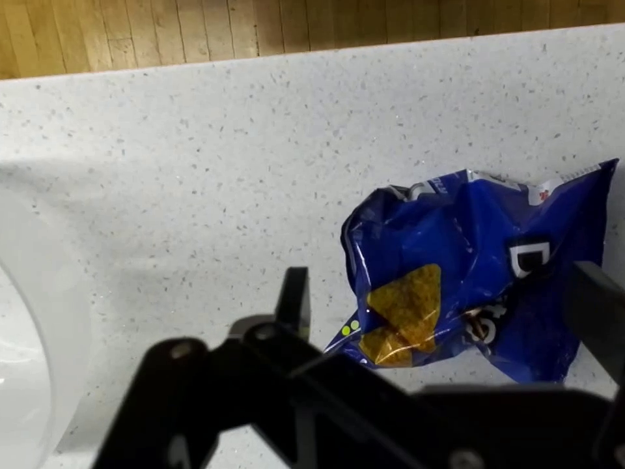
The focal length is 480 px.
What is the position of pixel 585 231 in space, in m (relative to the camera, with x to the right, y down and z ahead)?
(0.133, -0.001, 0.222)

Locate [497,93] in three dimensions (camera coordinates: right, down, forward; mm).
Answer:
(100, -77, 251)

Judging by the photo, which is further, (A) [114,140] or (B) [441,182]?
(A) [114,140]

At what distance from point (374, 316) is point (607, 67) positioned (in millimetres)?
180

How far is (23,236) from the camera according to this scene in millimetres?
236

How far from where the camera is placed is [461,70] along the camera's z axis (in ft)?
0.82

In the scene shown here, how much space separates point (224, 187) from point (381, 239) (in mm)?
105

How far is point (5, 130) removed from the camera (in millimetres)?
295

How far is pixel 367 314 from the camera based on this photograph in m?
0.24

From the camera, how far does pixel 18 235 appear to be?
233 mm

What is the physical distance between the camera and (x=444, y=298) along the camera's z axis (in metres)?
0.24

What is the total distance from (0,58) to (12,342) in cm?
114.3

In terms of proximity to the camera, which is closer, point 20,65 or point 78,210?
point 78,210

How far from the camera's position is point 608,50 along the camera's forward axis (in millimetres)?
237

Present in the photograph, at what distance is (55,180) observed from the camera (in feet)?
0.98

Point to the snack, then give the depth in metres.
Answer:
(473, 267), 0.237 metres

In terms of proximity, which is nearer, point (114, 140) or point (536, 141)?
point (536, 141)

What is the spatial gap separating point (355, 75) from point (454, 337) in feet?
0.49
